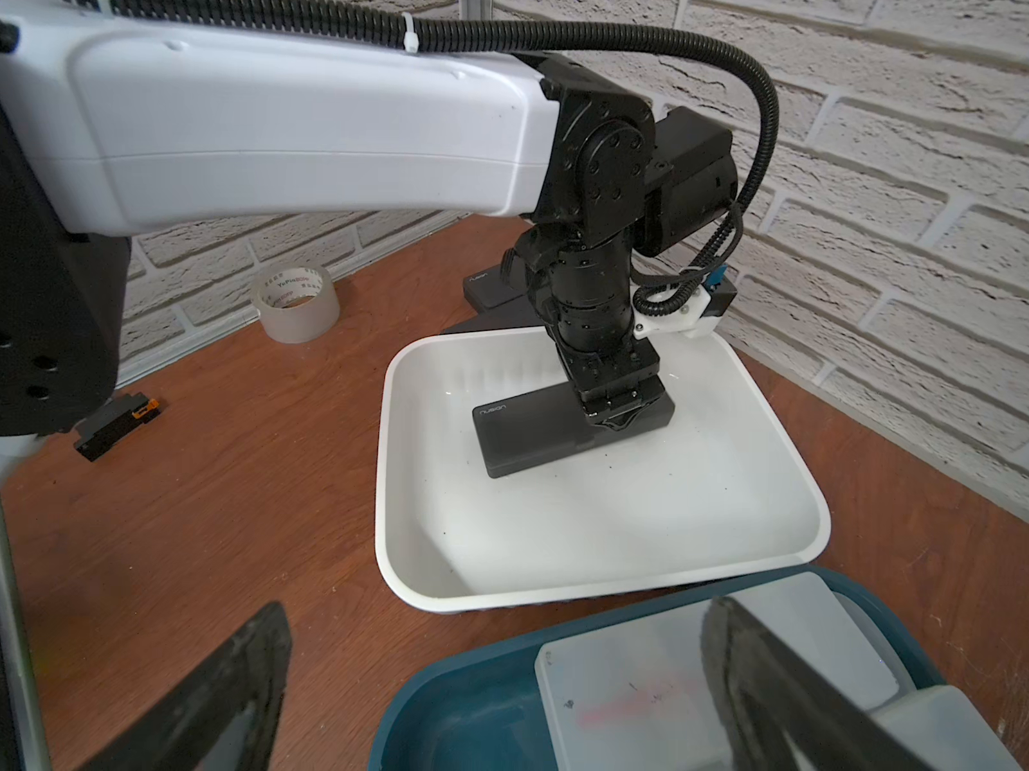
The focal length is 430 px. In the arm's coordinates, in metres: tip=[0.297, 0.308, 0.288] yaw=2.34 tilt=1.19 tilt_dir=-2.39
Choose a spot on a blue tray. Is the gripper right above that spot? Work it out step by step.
Blue tray: at (460, 707)
Spot straight below the gripper: (486, 741)
Gap right in the image ~ -0.019 m
Gap up in the image ~ 0.016 m
Image right, in the arm's axes = (cos(yaw), sin(yaw)) = (cos(2.34), sin(2.34)) = (-0.696, 0.718)
Image up, in the arm's axes = (-sin(yaw), cos(yaw)) = (-0.718, -0.696)
Move = gap right * image right + gap up * image up = -0.019 * (-0.696, 0.718) + 0.016 * (-0.718, -0.696) = (0.002, -0.025) m
New position = tip + move = (0.297, 0.308) + (0.002, -0.025) = (0.299, 0.283) m
Distance to move = sqrt(0.002**2 + (-0.025)**2) = 0.025 m
Lined up (within 0.02 m)? 0.025 >= 0.02, so no
